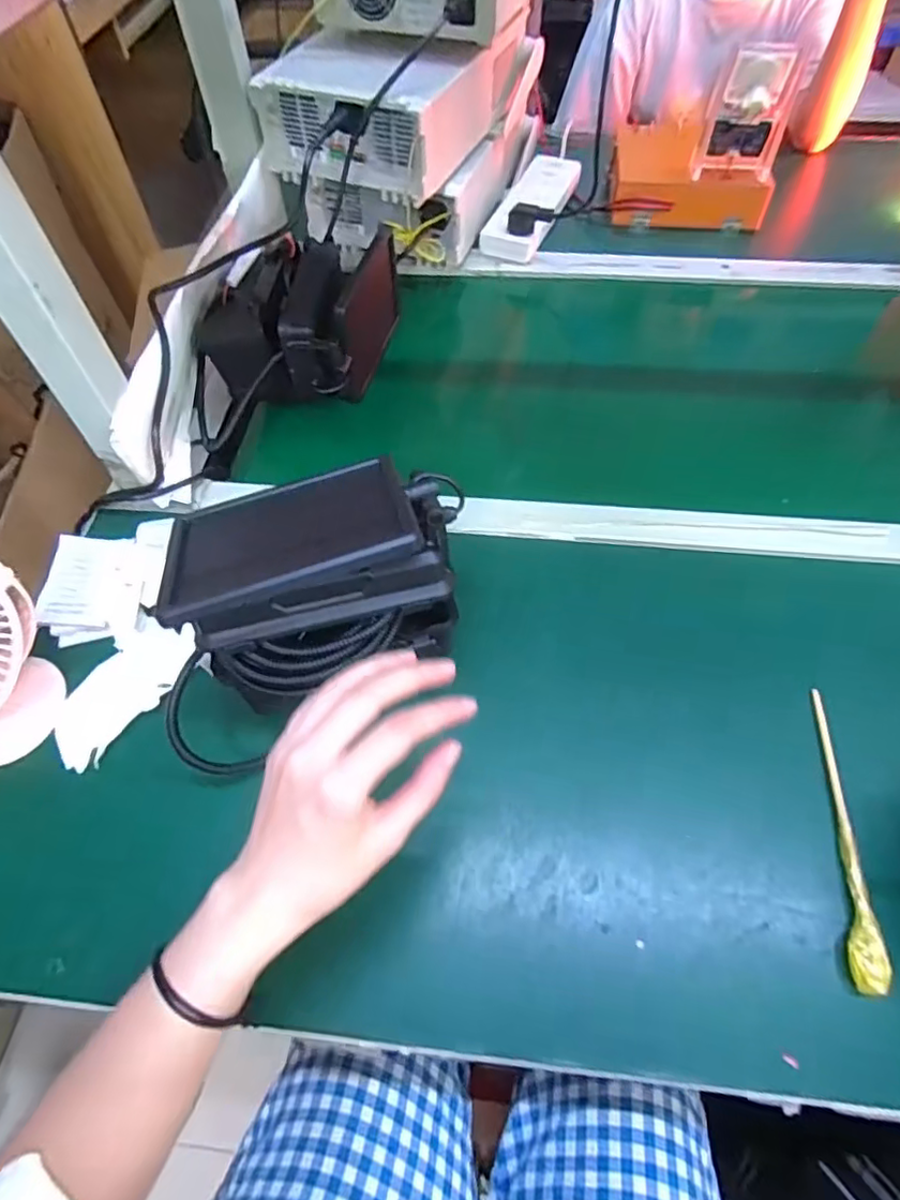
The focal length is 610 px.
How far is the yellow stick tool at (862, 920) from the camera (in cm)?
43.6
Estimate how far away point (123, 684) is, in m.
0.484
